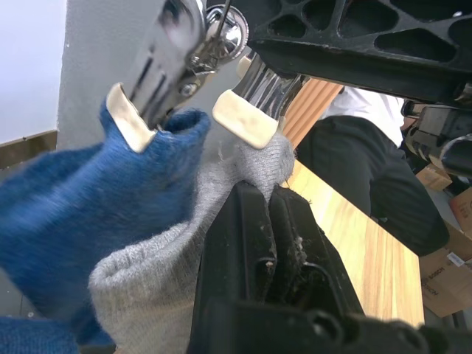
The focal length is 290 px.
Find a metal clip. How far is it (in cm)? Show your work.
Position in the image: (243, 102)
Endpoints: (238, 136), (271, 70)
Span in pixels = √((271 − 238)² + (136 − 70)²) = 74 px
True span ≈ 2.0 cm
Distance = focal length × true span ÷ span in pixels = 290 × 2.0 ÷ 74 = 7.8 cm
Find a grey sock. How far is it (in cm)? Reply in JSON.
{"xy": [177, 258], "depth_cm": 8.4}
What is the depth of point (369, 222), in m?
0.452
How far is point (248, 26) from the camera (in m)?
0.072
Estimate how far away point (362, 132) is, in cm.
87.7
